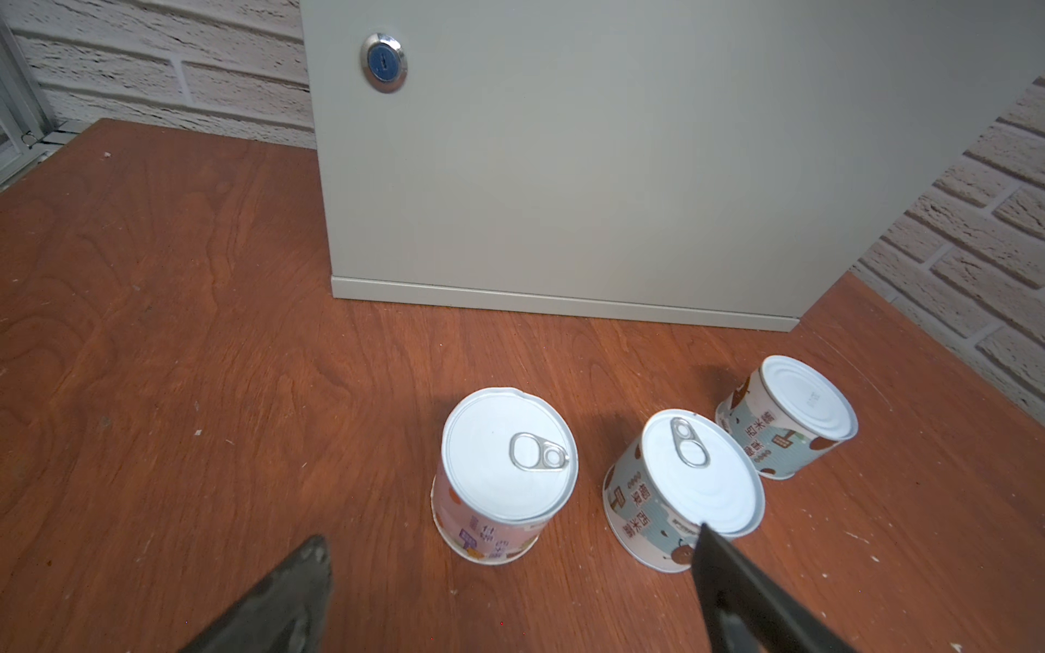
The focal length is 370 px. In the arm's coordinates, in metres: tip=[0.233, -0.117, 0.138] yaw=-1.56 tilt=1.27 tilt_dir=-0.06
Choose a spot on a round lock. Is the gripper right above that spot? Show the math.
Round lock: at (382, 55)
Spot straight below the gripper: (450, 649)
Error right in the image ≈ -0.086 m
Error up in the image ≈ 0.228 m
Image right, in the arm's axes = (cos(yaw), sin(yaw)) = (cos(-1.56), sin(-1.56)) = (0.011, -1.000)
Image up, in the arm's axes = (-sin(yaw), cos(yaw)) = (1.000, 0.011)
Move = error right × image right + error up × image up = -0.086 × (0.011, -1.000) + 0.228 × (1.000, 0.011) = (0.227, 0.089) m
Target = tip + move = (0.233, -0.117) + (0.227, 0.089) = (0.460, -0.028) m
Length of the move = √(0.227² + 0.089²) = 0.244 m
Lined up (within 0.02 m)? 0.244 ≥ 0.02, so no
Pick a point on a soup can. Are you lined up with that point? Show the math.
Soup can: at (506, 477)
Spot straight below the gripper: (450, 649)
Error right in the image ≈ 0.015 m
Error up in the image ≈ 0.058 m
Image right, in the arm's axes = (cos(yaw), sin(yaw)) = (cos(-1.56), sin(-1.56)) = (0.011, -1.000)
Image up, in the arm's axes = (-sin(yaw), cos(yaw)) = (1.000, 0.011)
Move = error right × image right + error up × image up = 0.015 × (0.011, -1.000) + 0.058 × (1.000, 0.011) = (0.058, -0.014) m
Target = tip + move = (0.233, -0.117) + (0.058, -0.014) = (0.291, -0.131) m
Length of the move = √(0.058² + (-0.014)²) = 0.060 m
Lined up (within 0.02 m)? 0.060 ≥ 0.02, so no
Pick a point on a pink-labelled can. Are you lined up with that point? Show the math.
Pink-labelled can: at (785, 416)
Spot straight below the gripper: (450, 649)
Error right in the image ≈ 0.227 m
Error up in the image ≈ 0.126 m
Image right, in the arm's axes = (cos(yaw), sin(yaw)) = (cos(-1.56), sin(-1.56)) = (0.011, -1.000)
Image up, in the arm's axes = (-sin(yaw), cos(yaw)) = (1.000, 0.011)
Move = error right × image right + error up × image up = 0.227 × (0.011, -1.000) + 0.126 × (1.000, 0.011) = (0.128, -0.226) m
Target = tip + move = (0.233, -0.117) + (0.128, -0.226) = (0.361, -0.343) m
Length of the move = √(0.128² + (-0.226)²) = 0.260 m
Lined up (within 0.02 m)? 0.260 ≥ 0.02, so no
